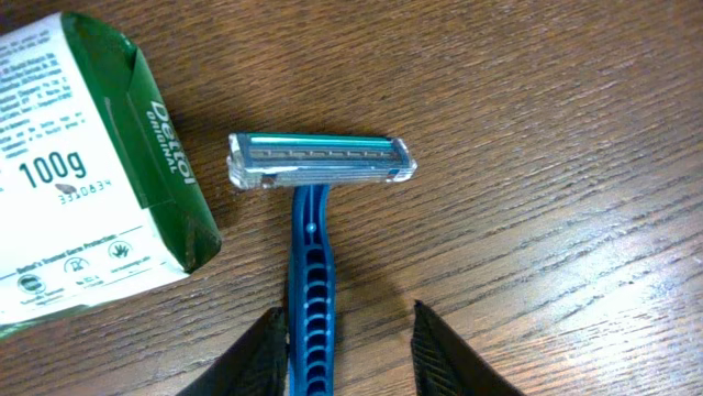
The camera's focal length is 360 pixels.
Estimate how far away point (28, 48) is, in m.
0.065
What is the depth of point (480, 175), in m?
0.099
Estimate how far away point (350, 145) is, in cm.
8.5
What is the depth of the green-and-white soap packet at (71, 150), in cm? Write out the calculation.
Physical size ≈ 5.6 cm
Edge pixels: (34, 23), (115, 299)
Size in pixels = √((115 - 34)² + (299 - 23)²) = 288 px
Distance = focal length × physical size / size in pixels = 360 × 5.6 / 288 = 7.0 cm
